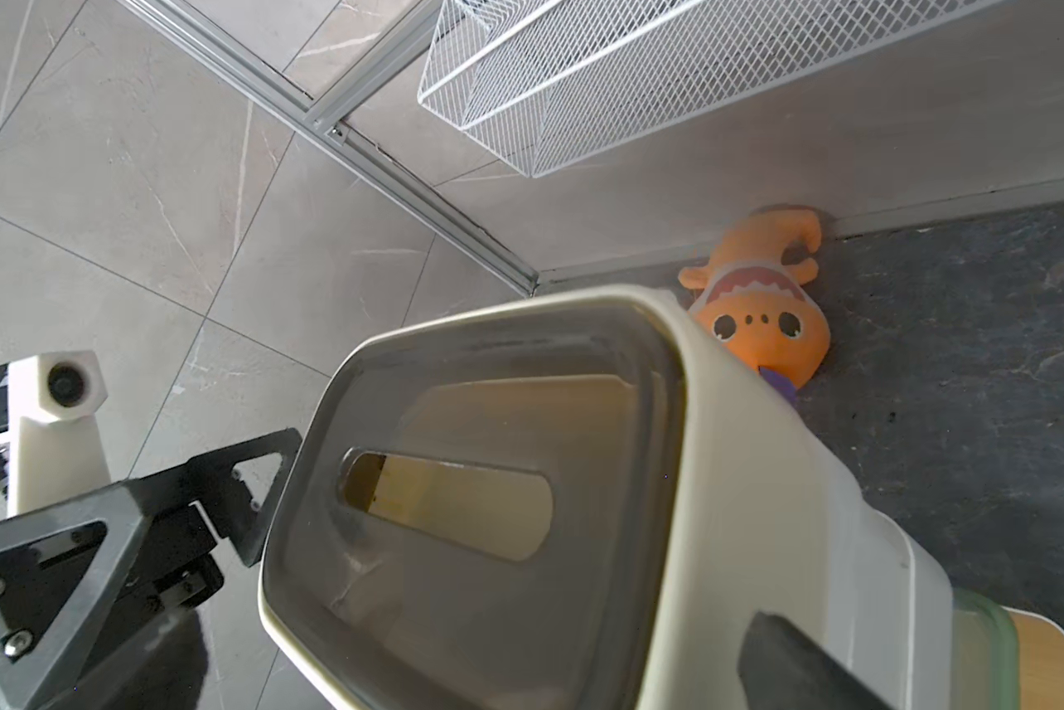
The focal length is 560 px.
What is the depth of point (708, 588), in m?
0.110
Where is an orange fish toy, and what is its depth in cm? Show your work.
Position in the image: (755, 307)
Opposite edges: (722, 239), (828, 330)
Size in the image = √((828 - 722)² + (330 - 239)²) = 140 px
True size ≈ 13.1 cm
Distance = focal length · true size / size in the image = 560 · 13.1 / 140 = 52.4 cm
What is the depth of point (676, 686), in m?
0.102
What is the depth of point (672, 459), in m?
0.114
